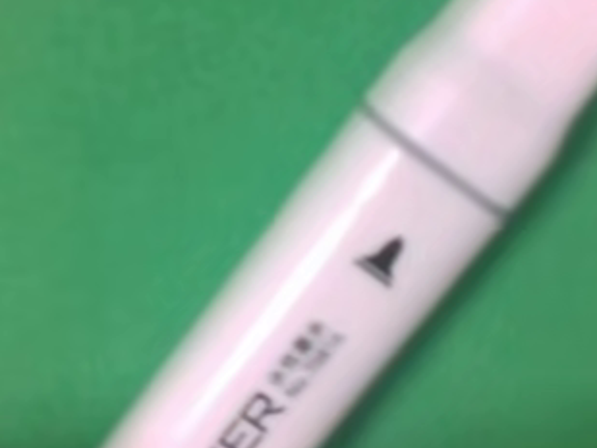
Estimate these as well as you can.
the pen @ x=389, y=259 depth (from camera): 10.5cm
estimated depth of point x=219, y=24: 11.6cm
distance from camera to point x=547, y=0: 10.6cm
